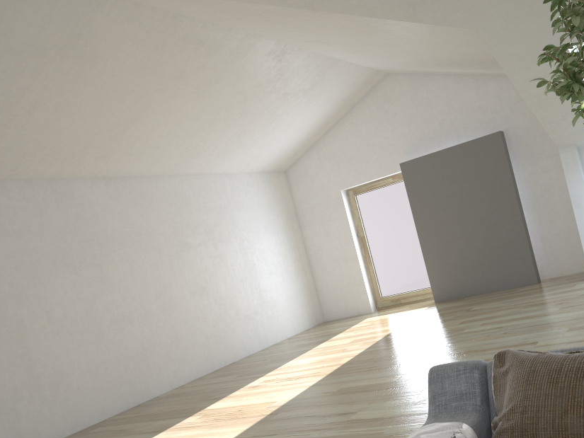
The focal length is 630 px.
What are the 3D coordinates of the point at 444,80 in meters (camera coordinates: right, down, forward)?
(2.31, -2.10, 9.60)

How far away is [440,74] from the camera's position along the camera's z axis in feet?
31.6

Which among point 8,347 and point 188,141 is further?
point 188,141

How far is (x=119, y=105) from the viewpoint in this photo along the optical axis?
22.4 ft

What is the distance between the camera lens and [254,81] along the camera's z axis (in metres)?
7.96

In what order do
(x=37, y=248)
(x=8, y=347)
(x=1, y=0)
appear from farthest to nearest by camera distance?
(x=37, y=248)
(x=8, y=347)
(x=1, y=0)

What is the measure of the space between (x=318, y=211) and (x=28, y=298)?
5.45 m

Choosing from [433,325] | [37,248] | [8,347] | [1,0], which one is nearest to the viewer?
[1,0]

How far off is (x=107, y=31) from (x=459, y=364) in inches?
188

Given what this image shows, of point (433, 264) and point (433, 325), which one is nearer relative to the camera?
point (433, 325)

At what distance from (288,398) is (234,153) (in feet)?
15.5

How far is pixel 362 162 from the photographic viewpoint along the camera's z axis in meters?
10.5

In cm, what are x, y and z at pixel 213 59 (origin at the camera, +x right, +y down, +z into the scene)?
(-85, -172, 708)

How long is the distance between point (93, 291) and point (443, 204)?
512 centimetres

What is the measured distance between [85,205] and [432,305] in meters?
5.13

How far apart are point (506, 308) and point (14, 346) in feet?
17.7

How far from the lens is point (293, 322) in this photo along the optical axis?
10.4m

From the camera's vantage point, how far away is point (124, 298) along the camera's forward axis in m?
7.70

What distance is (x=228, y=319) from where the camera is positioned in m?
9.10

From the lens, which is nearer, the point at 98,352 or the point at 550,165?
the point at 98,352

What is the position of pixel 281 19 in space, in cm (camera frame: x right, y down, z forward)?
(-9, -182, 595)

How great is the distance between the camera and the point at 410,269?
10358 mm

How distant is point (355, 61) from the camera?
881 centimetres
